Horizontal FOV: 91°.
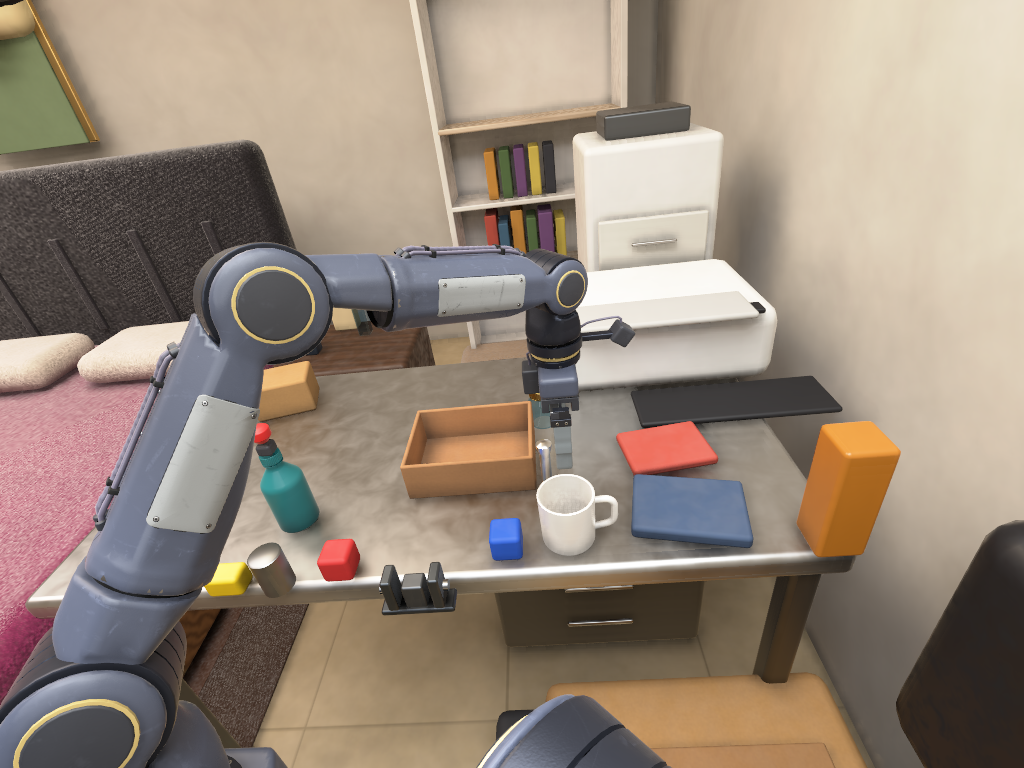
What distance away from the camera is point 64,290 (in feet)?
7.908

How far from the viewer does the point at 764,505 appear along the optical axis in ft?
2.747

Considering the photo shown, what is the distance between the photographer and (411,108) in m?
2.605

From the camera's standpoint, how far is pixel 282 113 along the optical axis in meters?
2.627

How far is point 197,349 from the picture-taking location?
1.241ft

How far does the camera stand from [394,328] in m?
0.477

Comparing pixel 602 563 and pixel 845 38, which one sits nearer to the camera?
pixel 602 563

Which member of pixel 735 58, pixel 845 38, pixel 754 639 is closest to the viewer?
pixel 845 38

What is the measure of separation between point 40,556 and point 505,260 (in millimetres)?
1505

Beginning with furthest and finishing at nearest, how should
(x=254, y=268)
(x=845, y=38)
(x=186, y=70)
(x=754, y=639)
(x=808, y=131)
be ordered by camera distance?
(x=186, y=70)
(x=754, y=639)
(x=808, y=131)
(x=845, y=38)
(x=254, y=268)

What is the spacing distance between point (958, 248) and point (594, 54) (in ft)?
6.704

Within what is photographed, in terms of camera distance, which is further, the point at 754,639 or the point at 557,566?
the point at 754,639

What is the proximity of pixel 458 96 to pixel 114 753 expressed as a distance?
8.683 feet

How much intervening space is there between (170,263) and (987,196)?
9.148 feet

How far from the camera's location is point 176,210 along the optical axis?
2.202 m

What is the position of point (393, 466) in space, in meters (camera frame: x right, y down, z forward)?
(-0.243, 0.169, 1.034)

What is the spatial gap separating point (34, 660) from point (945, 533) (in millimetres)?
1217

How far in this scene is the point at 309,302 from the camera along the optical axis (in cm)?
39.8

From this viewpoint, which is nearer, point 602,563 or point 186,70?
point 602,563

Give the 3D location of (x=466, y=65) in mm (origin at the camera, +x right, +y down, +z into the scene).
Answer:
(-213, -1491, 2363)

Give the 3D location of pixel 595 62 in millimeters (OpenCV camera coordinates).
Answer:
(388, -1496, 2349)

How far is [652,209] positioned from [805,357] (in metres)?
0.550

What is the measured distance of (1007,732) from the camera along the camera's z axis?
570mm
